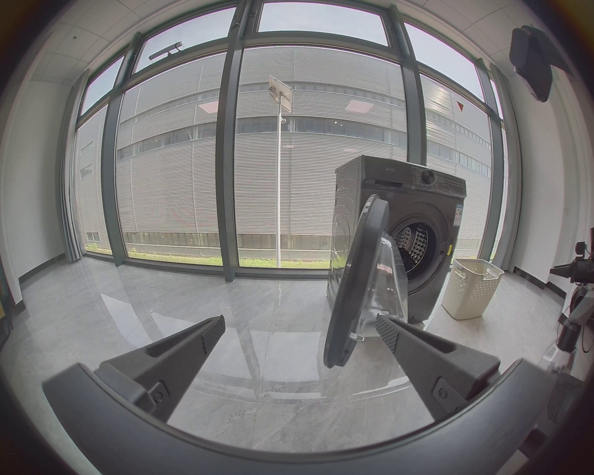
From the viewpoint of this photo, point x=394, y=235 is 58.5 centimeters away.
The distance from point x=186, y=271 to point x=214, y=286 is 40.0 centimeters.
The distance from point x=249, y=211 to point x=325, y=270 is 78.7 centimeters.
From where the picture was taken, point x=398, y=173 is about 50.6 centimeters away.
